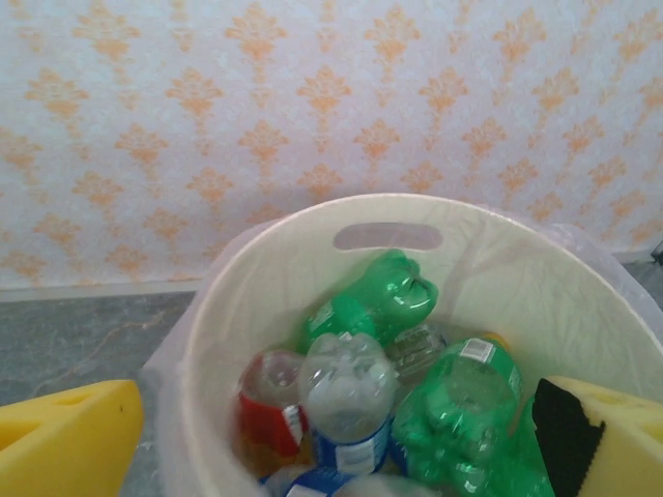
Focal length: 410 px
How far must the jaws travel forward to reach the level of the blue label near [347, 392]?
11.4 centimetres.
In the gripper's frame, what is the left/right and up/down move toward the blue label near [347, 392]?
Right by 1.0 centimetres and down by 11.2 centimetres.
